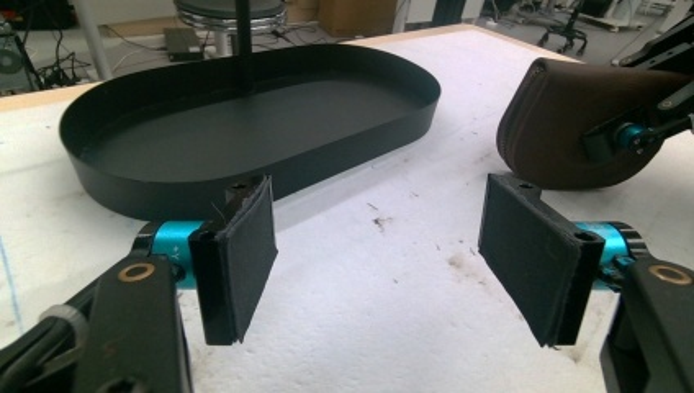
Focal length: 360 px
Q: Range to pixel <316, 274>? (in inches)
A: About 7.4 inches.
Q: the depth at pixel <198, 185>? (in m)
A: About 0.190 metres.
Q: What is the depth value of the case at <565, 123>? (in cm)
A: About 23.7 centimetres.
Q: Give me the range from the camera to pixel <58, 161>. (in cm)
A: About 23.2 centimetres.
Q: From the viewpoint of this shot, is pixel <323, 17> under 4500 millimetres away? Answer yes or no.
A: Yes.
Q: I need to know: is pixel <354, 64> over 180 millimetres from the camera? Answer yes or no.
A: Yes.
